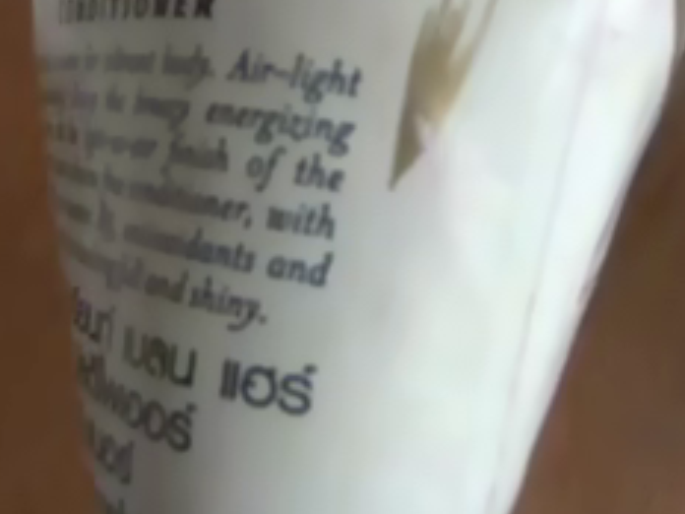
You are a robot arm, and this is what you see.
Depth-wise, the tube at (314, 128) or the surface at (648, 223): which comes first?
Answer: Of the tube at (314, 128) and the surface at (648, 223), the shallower in depth is the tube at (314, 128).
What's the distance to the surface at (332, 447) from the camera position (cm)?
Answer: The depth of the surface at (332, 447) is 6.5 cm.
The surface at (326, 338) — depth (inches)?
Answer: Along the camera's viewing axis, the surface at (326, 338) is 2.5 in out.
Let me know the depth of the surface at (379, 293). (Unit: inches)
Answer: The distance from the camera to the surface at (379, 293) is 2.5 in.
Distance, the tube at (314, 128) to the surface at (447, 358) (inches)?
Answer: The tube at (314, 128) and the surface at (447, 358) sit about 0.7 in from each other.
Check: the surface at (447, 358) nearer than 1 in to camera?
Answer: no
